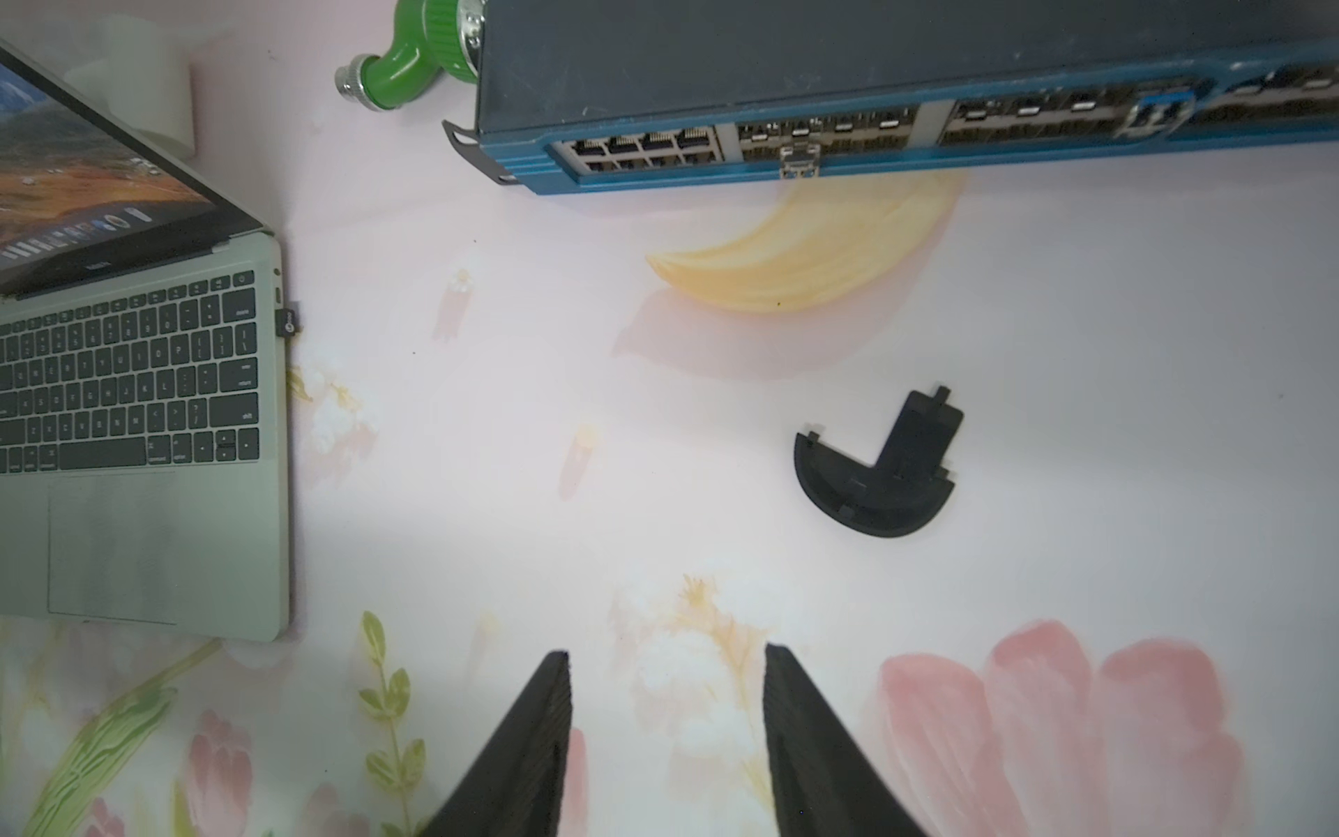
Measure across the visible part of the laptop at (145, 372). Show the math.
True size ≈ 26.7 cm
Edges: (145, 141), (145, 624)
Size in pixels = 624 - 141 = 483 px
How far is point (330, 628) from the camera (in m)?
0.256
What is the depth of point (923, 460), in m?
0.174
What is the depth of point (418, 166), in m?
0.245
